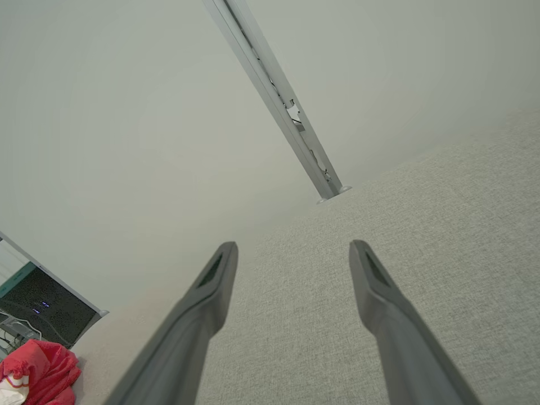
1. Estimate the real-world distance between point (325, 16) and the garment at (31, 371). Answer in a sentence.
Measured in 3D, the distance from point (325, 16) to the garment at (31, 371) is 80.0cm.
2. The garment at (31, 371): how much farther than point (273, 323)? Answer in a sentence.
Along the viewing axis, the garment at (31, 371) lies beyond point (273, 323) by 9.1cm.
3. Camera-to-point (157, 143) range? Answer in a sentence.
The camera is separated from point (157, 143) by 77.2cm.
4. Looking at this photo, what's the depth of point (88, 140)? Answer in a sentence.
The z-distance from the camera to point (88, 140) is 79.1cm.
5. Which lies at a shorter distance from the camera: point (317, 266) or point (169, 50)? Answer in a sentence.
Comparing point (317, 266) with point (169, 50), the nearer to the camera is point (317, 266).
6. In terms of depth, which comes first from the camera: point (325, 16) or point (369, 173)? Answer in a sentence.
Between point (325, 16) and point (369, 173), the one more in the foreground is point (325, 16).
